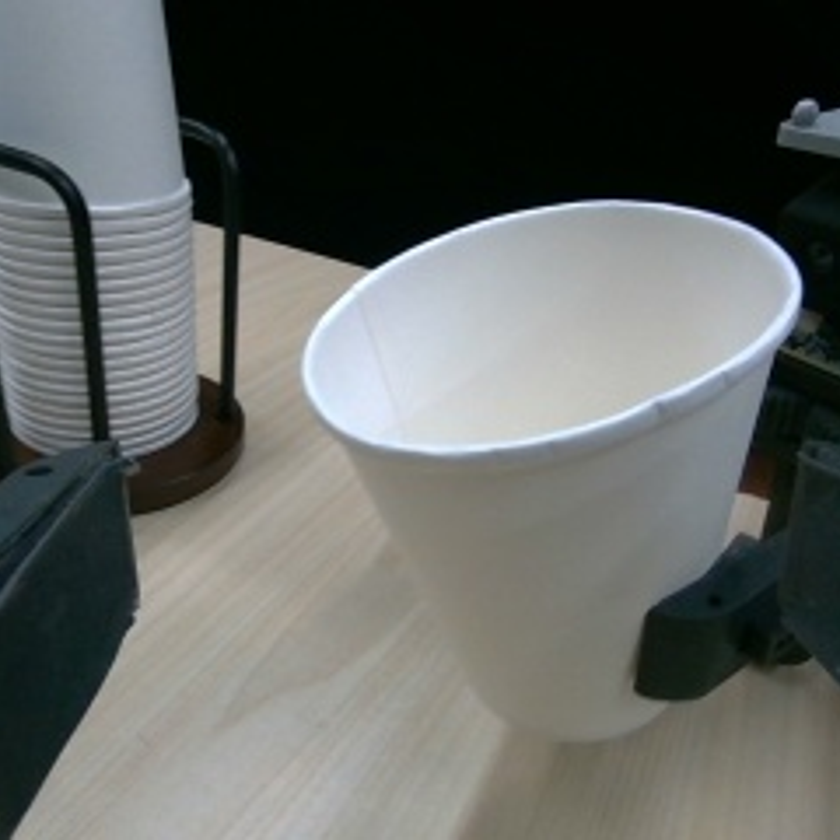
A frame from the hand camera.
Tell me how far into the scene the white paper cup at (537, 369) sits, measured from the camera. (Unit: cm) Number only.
16.6

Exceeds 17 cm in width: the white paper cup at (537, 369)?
no

